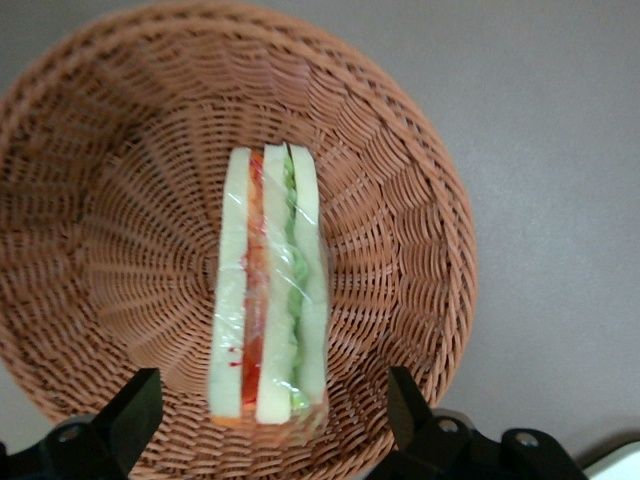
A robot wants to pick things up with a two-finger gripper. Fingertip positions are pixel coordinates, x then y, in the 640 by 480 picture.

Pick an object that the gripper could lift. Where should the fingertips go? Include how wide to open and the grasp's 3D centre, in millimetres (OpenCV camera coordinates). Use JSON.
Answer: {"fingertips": [[201, 338], [348, 318]], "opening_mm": 67, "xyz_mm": [-22, 37, 171]}

